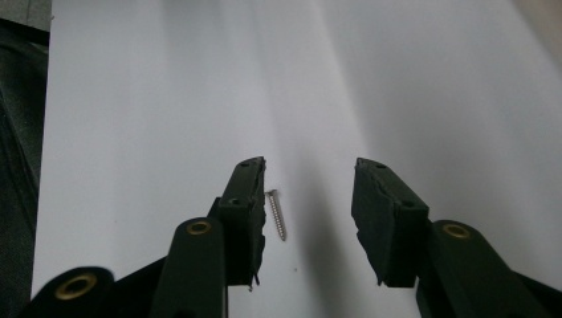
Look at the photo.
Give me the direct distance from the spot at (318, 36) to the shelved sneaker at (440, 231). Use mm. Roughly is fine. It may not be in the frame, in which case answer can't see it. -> can't see it
Depth of the small screw from the viewer in mm? Roughly is fine. It may not be in the frame, in which case answer can't see it. -> 145 mm
please estimate depth for the spot at (464, 29)
Use mm. Roughly is fine. -> 167 mm
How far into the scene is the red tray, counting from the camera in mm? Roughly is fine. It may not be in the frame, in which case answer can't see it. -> can't see it
